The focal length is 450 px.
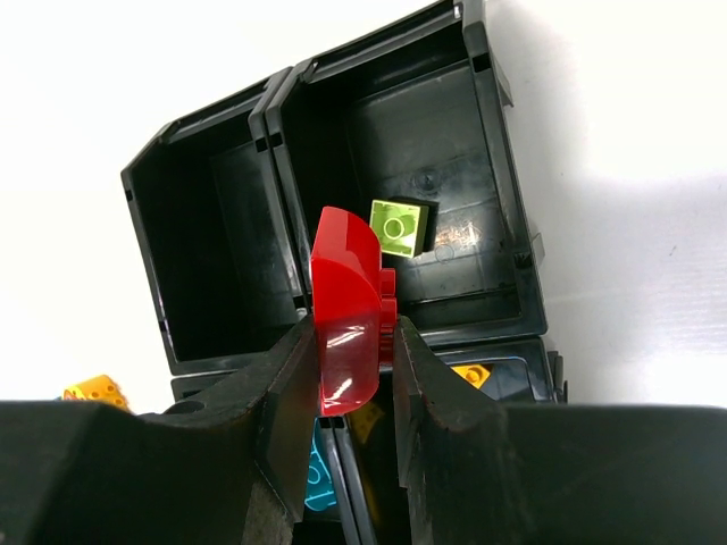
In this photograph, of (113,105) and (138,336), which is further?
(138,336)

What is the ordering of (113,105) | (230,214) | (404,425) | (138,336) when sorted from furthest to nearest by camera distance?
(138,336) > (113,105) > (230,214) > (404,425)

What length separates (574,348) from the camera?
268 mm

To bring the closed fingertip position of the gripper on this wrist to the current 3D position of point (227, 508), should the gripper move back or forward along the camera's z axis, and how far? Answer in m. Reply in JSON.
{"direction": "back", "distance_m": 0.086}

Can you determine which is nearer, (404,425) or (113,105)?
(404,425)

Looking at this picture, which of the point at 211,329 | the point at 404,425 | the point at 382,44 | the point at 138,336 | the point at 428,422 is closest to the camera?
the point at 428,422

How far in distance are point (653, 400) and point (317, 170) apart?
0.776ft

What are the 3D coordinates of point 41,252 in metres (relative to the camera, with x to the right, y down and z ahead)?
(-0.347, -0.017, 0.460)

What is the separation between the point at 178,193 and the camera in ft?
1.05

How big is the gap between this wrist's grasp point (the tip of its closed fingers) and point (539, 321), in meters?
0.10

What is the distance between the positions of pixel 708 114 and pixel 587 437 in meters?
0.27

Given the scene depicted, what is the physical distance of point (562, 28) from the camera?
24.8 centimetres

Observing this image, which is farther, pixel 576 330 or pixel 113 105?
pixel 113 105

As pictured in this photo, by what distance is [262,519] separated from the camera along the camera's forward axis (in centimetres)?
7.7

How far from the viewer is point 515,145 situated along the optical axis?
266 millimetres

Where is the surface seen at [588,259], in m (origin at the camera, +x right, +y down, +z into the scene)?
(0.126, -0.006, 0.259)

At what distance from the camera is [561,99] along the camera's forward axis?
253mm

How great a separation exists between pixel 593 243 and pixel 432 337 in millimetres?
115

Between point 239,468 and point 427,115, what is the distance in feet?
0.85

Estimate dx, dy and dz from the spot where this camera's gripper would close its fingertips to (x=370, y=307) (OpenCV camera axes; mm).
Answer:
(5, -8, -16)

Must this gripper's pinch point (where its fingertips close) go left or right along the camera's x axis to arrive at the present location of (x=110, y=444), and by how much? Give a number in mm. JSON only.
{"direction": "left", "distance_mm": 17}

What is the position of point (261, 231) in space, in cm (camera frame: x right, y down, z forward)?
(-8.6, -2.9, 34.3)

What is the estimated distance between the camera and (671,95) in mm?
232

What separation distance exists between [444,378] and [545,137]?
21.3 centimetres

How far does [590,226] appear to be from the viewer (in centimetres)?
25.6

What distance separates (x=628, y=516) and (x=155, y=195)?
0.33m

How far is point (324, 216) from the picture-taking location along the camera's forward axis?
0.479 ft
